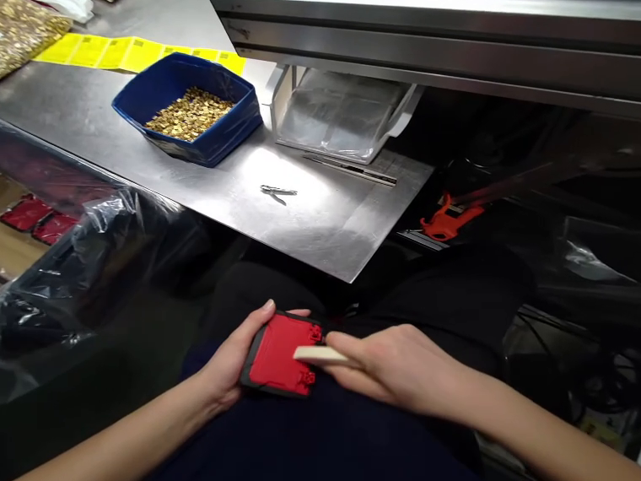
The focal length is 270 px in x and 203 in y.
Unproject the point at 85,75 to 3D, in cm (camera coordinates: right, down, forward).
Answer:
(-41.8, -38.9, 40.9)

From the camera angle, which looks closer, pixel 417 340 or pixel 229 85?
pixel 417 340

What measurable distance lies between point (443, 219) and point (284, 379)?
0.411 metres

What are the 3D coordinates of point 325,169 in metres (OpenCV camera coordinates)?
(0.008, -0.153, 0.421)

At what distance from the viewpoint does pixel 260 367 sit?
29.6 centimetres

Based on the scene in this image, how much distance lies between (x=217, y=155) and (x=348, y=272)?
1.005ft

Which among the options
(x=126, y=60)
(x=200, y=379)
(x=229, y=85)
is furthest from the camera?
(x=126, y=60)

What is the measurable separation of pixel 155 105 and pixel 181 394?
514mm

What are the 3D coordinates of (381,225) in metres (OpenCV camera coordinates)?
(0.094, -0.032, 0.419)

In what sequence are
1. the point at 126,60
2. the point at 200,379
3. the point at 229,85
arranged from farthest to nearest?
the point at 126,60 → the point at 229,85 → the point at 200,379

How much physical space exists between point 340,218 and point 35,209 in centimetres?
62.3

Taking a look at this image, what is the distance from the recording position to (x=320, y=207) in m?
0.413

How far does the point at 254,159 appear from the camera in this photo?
41.1 cm

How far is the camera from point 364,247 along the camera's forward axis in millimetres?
412

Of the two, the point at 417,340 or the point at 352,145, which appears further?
the point at 352,145

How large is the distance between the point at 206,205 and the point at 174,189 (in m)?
0.060

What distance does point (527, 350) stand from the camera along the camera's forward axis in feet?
3.351

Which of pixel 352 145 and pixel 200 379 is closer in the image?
pixel 200 379

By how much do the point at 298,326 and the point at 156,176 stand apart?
354 mm

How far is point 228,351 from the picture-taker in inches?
11.76

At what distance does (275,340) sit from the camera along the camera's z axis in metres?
0.318

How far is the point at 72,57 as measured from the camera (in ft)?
1.331

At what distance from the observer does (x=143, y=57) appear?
16.19 inches
